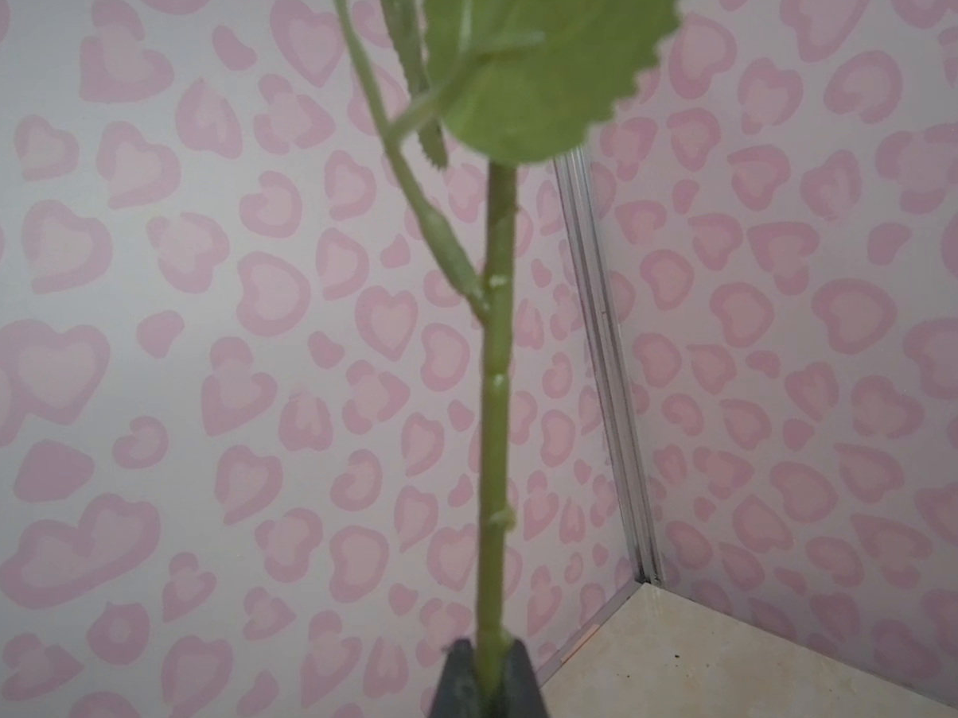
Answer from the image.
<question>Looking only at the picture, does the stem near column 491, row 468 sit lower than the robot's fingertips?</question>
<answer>No.</answer>
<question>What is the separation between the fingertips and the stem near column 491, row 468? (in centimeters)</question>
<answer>3.6 cm away.</answer>
